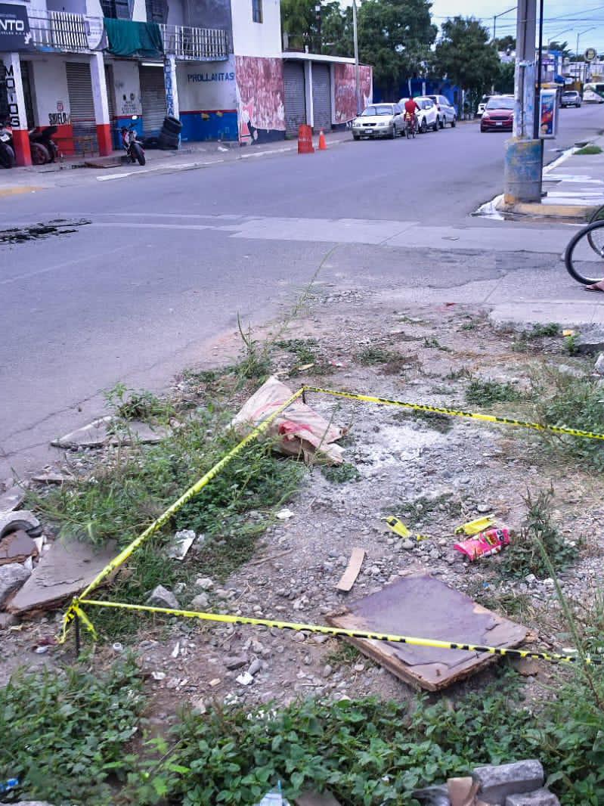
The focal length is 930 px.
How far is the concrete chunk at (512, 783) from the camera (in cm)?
280.5
